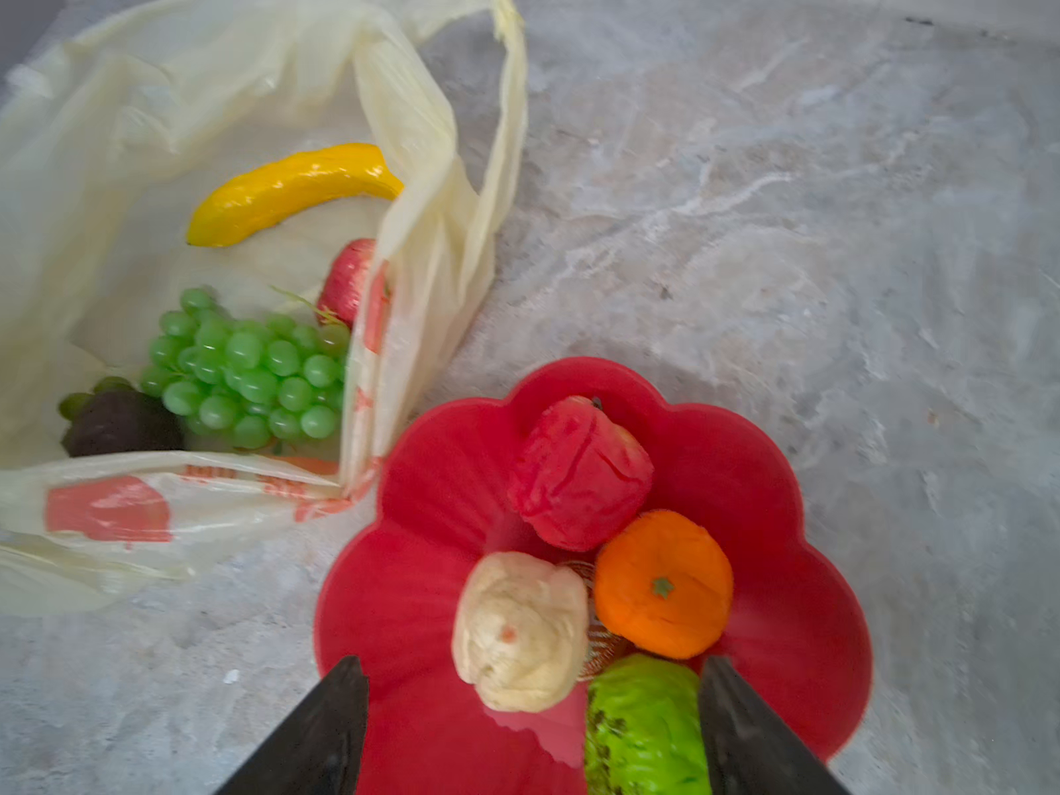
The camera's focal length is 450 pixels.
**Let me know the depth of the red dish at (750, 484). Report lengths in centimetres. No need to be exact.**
Depth: 24 centimetres.

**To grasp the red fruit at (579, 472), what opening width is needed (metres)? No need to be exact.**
Probably around 0.06 metres.

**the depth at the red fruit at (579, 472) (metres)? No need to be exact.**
I'd say 0.21 metres.

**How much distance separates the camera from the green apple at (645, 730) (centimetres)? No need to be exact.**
Depth: 18 centimetres.

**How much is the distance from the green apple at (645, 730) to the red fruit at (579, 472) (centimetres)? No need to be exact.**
The distance is about 10 centimetres.

